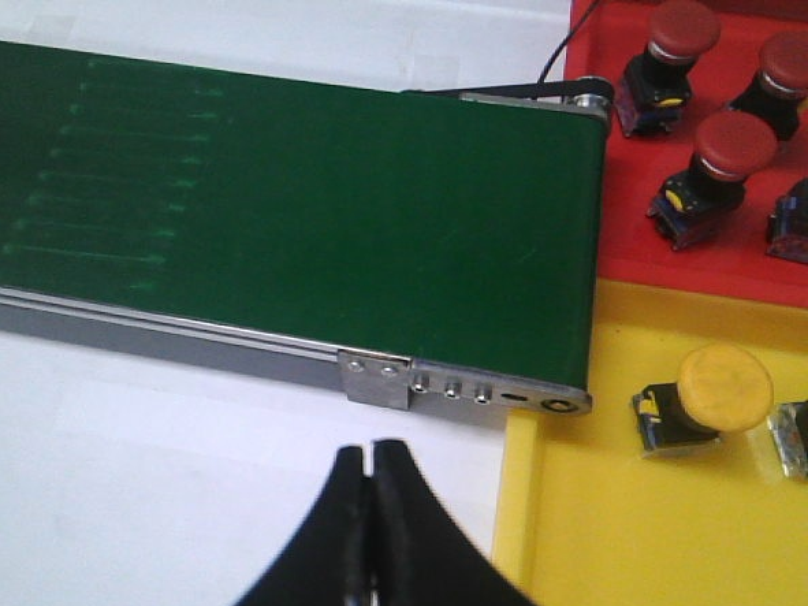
Would a straight-line move of 8 inches from the gripper's fingertips be enough to reach the red tray seen at column 730, row 266?
[A] No
[B] Yes
[A]
To be placed on the red tray seen at column 730, row 266, does the yellow cap seen at column 723, row 386 have to go down or up in the frame?
[A] up
[B] down
[A]
Which way, right or left, should the yellow cap seen at column 723, row 386 be shifted to be centred horizontally in the image?
[A] right
[B] left
[B]
Must the yellow tray seen at column 654, row 554 travel right to line up horizontally with the gripper, which stays where it is?
[A] No
[B] Yes
[A]
Image-space vertical direction of the yellow tray seen at column 654, row 554 relative to the red tray seen at column 730, row 266: up or down?
[A] down
[B] up
[A]
